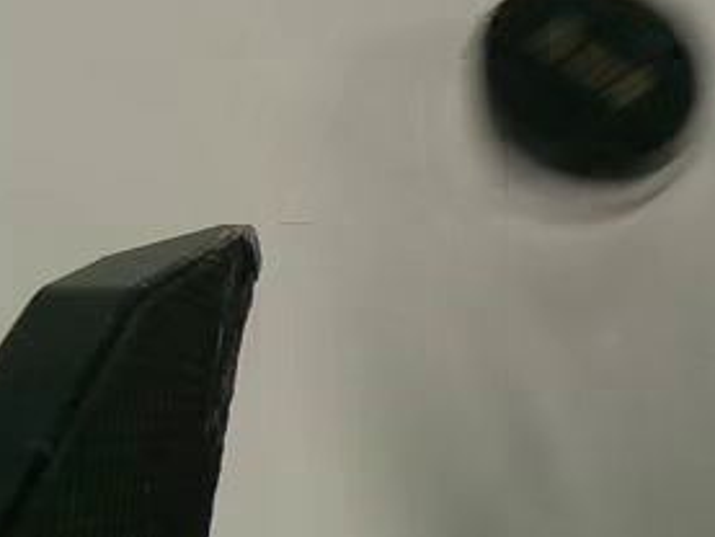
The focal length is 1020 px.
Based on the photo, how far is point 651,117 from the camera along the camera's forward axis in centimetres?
21.2

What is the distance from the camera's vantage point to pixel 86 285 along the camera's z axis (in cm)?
7.9

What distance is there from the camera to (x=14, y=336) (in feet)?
0.244

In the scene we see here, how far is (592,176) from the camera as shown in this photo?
0.208 meters

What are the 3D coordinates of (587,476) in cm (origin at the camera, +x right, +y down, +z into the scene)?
(4.4, 4.0, 19.4)

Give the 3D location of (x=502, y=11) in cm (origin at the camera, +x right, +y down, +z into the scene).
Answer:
(3.3, -6.0, 22.8)

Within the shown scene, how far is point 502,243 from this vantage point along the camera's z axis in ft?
0.742

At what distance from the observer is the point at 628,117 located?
0.213 meters

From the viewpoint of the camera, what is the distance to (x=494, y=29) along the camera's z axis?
225 millimetres

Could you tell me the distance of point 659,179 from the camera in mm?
220

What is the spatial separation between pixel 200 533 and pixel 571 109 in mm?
149

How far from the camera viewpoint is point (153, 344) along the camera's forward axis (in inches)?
3.09

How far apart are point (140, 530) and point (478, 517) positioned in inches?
4.89

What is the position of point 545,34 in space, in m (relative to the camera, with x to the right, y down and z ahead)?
(0.043, -0.054, 0.224)
